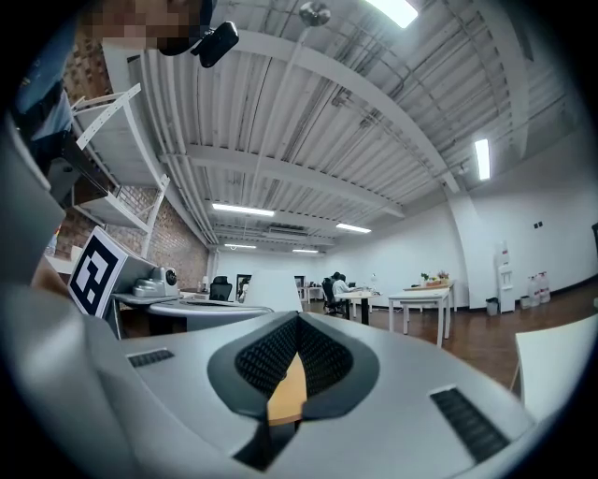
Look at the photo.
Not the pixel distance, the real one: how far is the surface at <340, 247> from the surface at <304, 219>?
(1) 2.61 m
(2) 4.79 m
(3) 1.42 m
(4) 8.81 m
(1)

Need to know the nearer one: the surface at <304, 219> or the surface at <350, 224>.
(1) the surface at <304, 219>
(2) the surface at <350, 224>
(2)

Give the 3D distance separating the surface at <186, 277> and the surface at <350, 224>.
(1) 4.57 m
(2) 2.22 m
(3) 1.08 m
(1)

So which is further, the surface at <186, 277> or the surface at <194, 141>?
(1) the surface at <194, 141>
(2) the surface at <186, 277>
(2)

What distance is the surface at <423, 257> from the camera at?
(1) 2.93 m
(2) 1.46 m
(1)

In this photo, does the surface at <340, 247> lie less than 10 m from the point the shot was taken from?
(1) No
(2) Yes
(2)

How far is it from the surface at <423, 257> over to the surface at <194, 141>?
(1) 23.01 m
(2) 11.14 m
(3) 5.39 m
(3)

